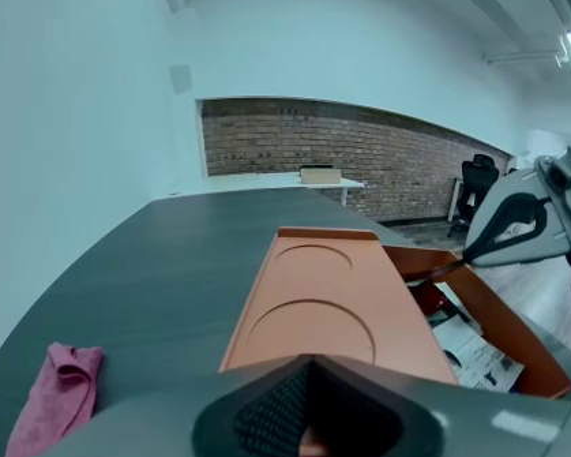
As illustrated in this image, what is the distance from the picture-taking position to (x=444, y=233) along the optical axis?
2.31 meters

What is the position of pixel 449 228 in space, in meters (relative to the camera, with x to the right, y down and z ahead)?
(2.364, -0.064, 2.483)

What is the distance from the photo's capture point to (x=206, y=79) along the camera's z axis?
1.43 m

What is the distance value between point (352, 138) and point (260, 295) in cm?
217.3

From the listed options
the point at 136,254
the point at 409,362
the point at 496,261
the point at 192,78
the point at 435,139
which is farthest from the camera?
the point at 435,139

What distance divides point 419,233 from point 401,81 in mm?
1772

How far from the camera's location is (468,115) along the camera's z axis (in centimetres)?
201.7

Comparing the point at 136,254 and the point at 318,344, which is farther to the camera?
the point at 136,254

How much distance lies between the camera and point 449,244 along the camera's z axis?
2.01m

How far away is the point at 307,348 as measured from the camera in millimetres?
114

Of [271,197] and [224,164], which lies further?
[224,164]

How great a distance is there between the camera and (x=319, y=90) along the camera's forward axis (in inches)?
64.73

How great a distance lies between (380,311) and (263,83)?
6.176ft

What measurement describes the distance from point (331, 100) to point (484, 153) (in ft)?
9.52

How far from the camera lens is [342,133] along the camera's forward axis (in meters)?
1.94

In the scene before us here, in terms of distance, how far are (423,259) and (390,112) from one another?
2223 millimetres

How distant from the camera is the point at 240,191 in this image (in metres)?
1.00

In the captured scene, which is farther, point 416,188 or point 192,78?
point 416,188

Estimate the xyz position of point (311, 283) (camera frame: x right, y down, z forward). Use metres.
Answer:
(0.022, 0.047, 0.174)

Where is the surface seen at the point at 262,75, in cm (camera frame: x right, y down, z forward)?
(-20.8, -123.1, 150.9)

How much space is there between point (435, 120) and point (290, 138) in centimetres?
174.4

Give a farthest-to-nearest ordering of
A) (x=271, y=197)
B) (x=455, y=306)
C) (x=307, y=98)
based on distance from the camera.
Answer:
(x=307, y=98), (x=271, y=197), (x=455, y=306)

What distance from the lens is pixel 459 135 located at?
222.7 cm
